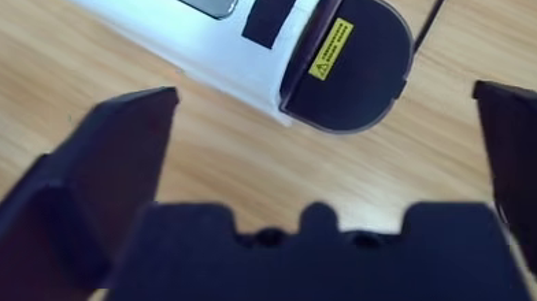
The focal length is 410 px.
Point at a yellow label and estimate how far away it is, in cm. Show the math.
Pixel: (341, 29)
Endpoints: (316, 77), (346, 20)
Size in the image = √((346 − 316)² + (77 − 20)²) = 64 px
True size ≈ 4.6 cm
Depth = focal length × true size / size in the image = 410 × 4.6 / 64 = 29.5 cm
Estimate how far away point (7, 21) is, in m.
0.452
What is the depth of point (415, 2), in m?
0.461
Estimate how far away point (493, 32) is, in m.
0.459
